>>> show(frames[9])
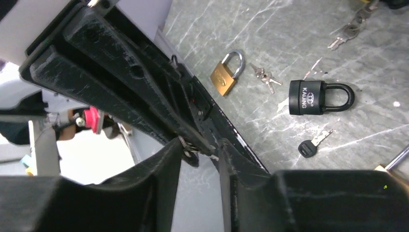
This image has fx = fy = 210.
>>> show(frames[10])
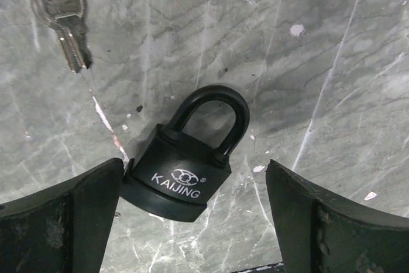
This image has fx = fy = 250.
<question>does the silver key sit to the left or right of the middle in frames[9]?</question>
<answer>Right</answer>
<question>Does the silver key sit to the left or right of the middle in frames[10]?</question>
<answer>Left</answer>
